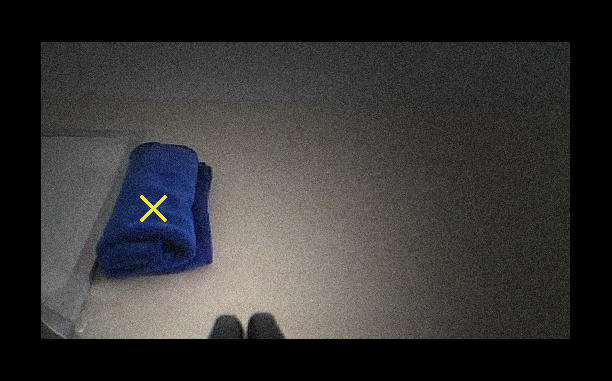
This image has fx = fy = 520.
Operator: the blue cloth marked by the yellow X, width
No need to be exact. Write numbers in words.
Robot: eight centimetres
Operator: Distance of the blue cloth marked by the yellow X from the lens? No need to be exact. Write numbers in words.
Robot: forty-one centimetres
